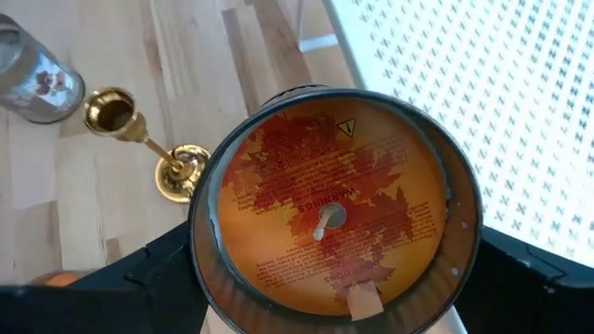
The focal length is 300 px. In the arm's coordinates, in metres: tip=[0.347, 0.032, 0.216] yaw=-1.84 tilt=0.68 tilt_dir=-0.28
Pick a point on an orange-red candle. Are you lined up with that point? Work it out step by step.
Orange-red candle: at (335, 213)
Spot straight below the gripper: (332, 218)
Gap right in the picture ~ -0.002 m
Gap up in the picture ~ -0.001 m
Picture right, in the arm's axes = (cos(yaw), sin(yaw)) = (cos(-1.84), sin(-1.84)) = (-0.266, -0.964)
Picture up, in the arm's axes = (-sin(yaw), cos(yaw)) = (0.964, -0.266)
Move = gap right * picture right + gap up * picture up = -0.002 * (-0.266, -0.964) + (-0.001) * (0.964, -0.266) = (0.000, 0.002) m
New position = tip + move = (0.347, 0.032) + (0.000, 0.002) = (0.347, 0.034) m
Distance to move = sqrt(0.000**2 + 0.002**2) = 0.002 m
Lined up (within 0.02 m)? 0.002 < 0.02, so yes
